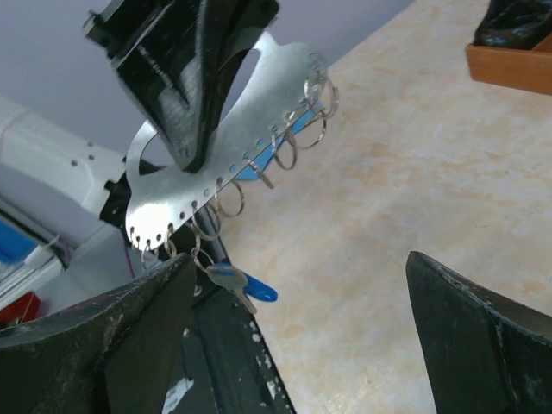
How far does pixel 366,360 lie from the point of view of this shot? 30.3 centimetres
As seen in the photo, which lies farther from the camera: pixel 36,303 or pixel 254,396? pixel 36,303
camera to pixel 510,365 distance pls 6.9 centimetres
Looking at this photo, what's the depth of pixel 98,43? 22.2 centimetres
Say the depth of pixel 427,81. 52.8 centimetres
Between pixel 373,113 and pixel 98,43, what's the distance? 41.1 centimetres
